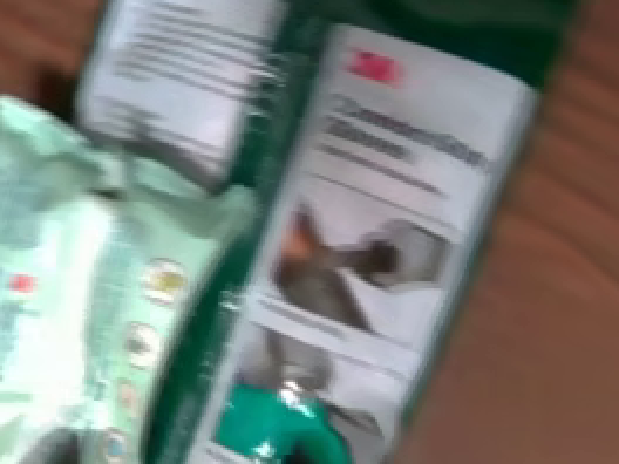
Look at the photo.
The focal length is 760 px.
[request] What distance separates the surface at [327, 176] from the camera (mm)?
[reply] Looks like 233 millimeters.
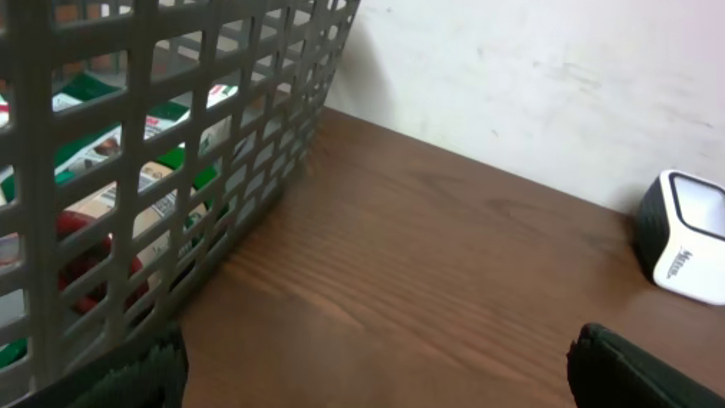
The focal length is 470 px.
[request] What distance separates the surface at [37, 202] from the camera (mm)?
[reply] Looks like 130 millimeters.
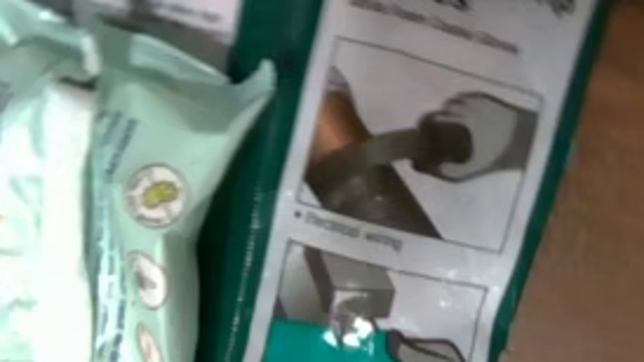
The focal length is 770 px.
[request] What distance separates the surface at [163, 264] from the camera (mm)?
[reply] Looks like 161 millimeters.
